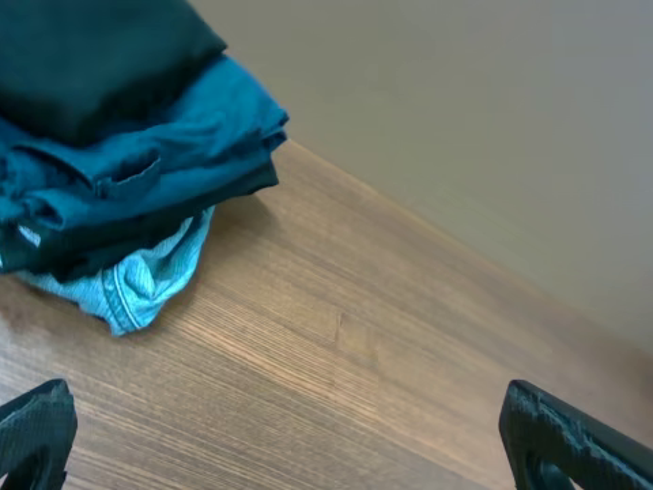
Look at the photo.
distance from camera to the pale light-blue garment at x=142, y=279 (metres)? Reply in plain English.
The pale light-blue garment at x=142, y=279 lies at roughly 0.245 m from the camera.
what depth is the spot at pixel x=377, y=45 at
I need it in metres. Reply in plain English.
The spot at pixel x=377, y=45 lies at roughly 0.527 m from the camera.
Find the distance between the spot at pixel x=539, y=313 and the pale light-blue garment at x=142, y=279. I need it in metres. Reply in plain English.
The spot at pixel x=539, y=313 and the pale light-blue garment at x=142, y=279 are 0.551 m apart.
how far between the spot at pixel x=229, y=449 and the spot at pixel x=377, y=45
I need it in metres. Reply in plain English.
The vector from the spot at pixel x=229, y=449 to the spot at pixel x=377, y=45 has a length of 0.465 m.
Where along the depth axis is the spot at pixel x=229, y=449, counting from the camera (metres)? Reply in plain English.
From where the picture was taken, the spot at pixel x=229, y=449 is about 0.243 m away.
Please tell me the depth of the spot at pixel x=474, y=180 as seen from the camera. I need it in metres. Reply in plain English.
By my estimate, the spot at pixel x=474, y=180 is 0.609 m from the camera.
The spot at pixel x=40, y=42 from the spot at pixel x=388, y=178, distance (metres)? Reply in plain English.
Between the spot at pixel x=40, y=42 and the spot at pixel x=388, y=178, the distance is 0.468 m.
